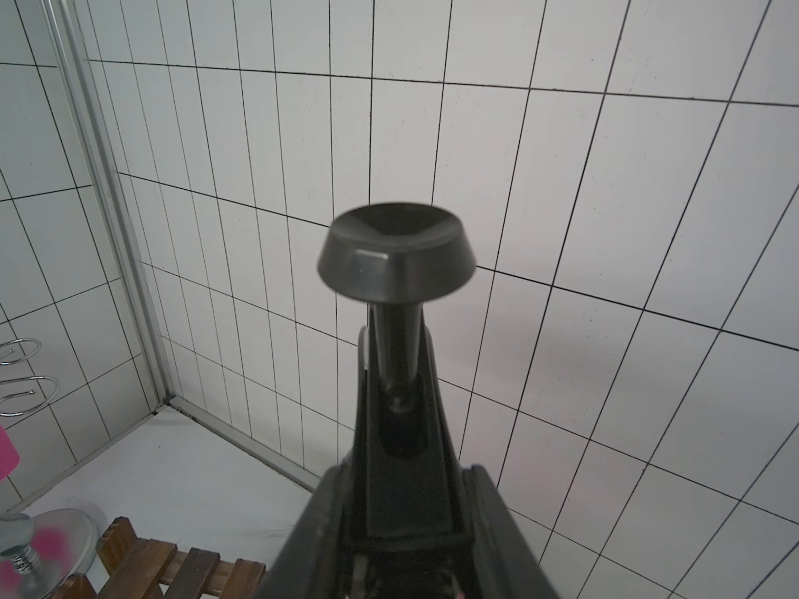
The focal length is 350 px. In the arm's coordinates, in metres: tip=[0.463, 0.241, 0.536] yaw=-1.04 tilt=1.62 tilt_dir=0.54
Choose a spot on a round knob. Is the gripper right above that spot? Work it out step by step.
Round knob: pixel (397, 254)
Going straight down, the gripper lands at: (408, 485)
Offset right in the image ≈ -0.007 m
Offset up in the image ≈ 0.000 m
Image right, in the arm's axes = (cos(yaw), sin(yaw)) = (cos(-1.04), sin(-1.04)) = (0.506, -0.862)
Image up, in the arm's axes = (-sin(yaw), cos(yaw)) = (0.862, 0.506)
Move = offset right × image right + offset up × image up = -0.007 × (0.506, -0.862) + 0.000 × (0.862, 0.506) = (-0.004, 0.006) m
Target = tip + move = (0.463, 0.241) + (-0.004, 0.006) = (0.459, 0.247) m
Distance to move = √((-0.004)² + 0.006²) = 0.007 m
Lined up (within 0.02 m)? 0.007 < 0.02, so yes
